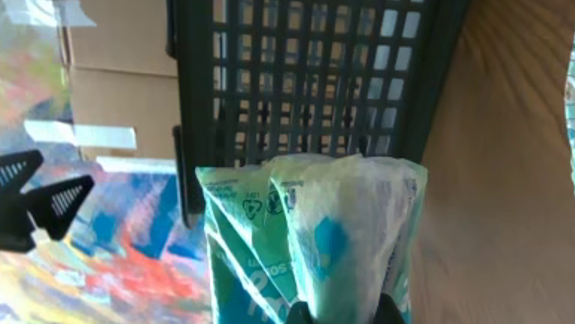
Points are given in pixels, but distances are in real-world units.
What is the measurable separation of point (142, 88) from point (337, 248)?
0.96 metres

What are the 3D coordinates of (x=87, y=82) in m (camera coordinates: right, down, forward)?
(-0.393, -0.156, 0.993)

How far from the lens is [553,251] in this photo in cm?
27.5

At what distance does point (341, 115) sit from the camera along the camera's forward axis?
0.52 m

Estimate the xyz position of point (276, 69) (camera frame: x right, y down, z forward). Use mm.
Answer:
(-10, -92, 482)

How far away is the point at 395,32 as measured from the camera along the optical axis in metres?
0.46

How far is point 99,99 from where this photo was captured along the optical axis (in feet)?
3.31

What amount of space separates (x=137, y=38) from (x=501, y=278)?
795 millimetres

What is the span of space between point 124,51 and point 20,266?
682 mm

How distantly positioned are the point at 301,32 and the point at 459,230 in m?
0.24

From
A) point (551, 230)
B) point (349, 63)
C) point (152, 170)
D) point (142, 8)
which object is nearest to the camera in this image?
point (551, 230)

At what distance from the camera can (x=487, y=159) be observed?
1.249 feet

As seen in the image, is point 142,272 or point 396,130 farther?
point 142,272

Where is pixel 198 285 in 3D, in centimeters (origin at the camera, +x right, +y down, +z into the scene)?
(-22.6, 32.1, 128.0)

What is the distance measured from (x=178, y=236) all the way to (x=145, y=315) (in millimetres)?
302

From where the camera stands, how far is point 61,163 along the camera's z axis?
1.09 metres

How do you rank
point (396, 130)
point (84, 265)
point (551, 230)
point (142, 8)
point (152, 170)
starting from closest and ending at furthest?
point (551, 230)
point (396, 130)
point (142, 8)
point (152, 170)
point (84, 265)

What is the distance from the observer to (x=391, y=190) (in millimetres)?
88

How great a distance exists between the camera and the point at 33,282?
1.30 meters

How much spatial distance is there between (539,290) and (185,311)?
1.17 metres

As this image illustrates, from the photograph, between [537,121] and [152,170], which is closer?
[537,121]

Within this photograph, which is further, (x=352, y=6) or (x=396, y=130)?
(x=396, y=130)

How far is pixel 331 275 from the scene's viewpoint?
0.08m
